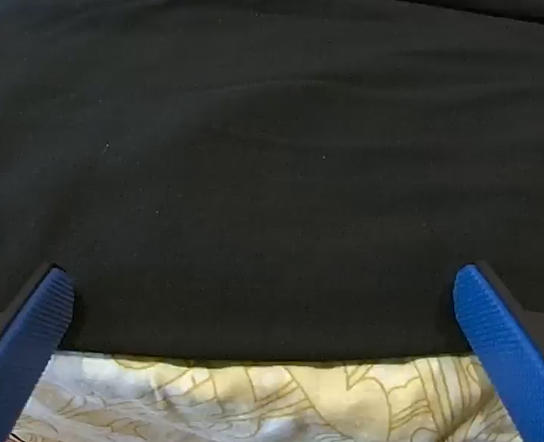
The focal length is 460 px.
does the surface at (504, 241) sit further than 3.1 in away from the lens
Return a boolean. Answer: true
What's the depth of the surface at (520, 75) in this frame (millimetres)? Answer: The camera is 167 mm from the surface at (520, 75).
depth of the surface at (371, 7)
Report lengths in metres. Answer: Around 0.196 m.
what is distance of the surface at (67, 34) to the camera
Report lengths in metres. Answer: Looks like 0.183 m.
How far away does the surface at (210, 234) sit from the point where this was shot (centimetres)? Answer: That's 12.7 cm.
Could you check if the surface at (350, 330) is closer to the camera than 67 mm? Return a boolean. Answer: false
